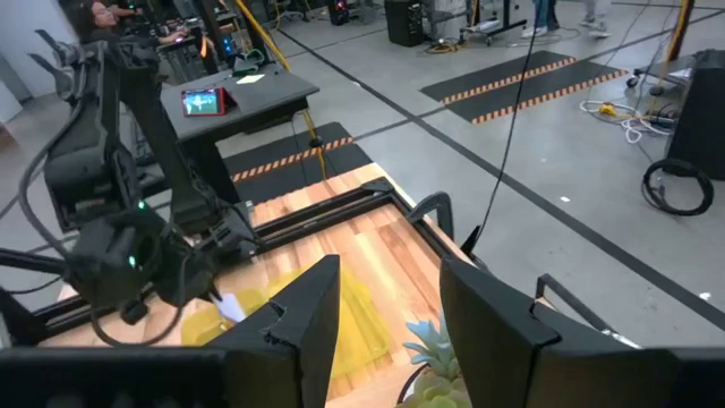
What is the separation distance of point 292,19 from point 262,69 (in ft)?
19.50

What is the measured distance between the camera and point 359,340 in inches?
21.60

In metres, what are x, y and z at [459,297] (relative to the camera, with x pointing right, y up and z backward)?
(0.025, -0.023, -0.091)

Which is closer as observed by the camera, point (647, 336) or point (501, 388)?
point (501, 388)

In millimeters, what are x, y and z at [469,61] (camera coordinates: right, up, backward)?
(1185, 1543, -3928)

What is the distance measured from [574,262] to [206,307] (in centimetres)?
153.2

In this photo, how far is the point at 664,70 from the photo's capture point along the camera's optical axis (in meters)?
2.50

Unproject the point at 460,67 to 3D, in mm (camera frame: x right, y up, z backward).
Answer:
(1057, 1441, -3823)

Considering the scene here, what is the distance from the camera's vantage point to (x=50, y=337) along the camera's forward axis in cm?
67.6

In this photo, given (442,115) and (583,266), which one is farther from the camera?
(442,115)

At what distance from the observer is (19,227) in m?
2.84

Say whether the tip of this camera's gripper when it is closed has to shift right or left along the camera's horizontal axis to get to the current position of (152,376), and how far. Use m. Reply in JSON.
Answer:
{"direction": "left", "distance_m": 0.030}

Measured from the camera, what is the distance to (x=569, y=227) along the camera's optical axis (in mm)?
1763

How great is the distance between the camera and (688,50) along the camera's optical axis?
2.87 meters

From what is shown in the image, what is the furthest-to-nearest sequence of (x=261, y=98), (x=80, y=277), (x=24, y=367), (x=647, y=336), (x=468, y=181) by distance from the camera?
(x=468, y=181)
(x=647, y=336)
(x=261, y=98)
(x=80, y=277)
(x=24, y=367)

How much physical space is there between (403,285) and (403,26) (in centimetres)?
459.9

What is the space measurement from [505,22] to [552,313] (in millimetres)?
5069

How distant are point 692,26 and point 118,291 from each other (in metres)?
4.62

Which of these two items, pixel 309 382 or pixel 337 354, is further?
pixel 337 354

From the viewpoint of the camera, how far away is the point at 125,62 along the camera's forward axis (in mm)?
508

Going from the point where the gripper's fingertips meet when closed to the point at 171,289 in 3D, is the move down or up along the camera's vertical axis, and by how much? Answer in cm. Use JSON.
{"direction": "down", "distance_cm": 8.3}

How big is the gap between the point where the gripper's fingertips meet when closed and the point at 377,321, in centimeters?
48.9

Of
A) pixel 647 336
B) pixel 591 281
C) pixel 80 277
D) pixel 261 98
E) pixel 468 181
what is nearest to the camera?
pixel 80 277

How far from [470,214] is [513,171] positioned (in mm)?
481

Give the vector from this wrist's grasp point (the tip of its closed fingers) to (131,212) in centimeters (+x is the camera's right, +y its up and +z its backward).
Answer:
(-25.8, 1.1, -28.9)

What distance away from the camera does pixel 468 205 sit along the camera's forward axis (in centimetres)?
203.7

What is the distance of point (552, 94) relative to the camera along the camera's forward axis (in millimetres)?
2935
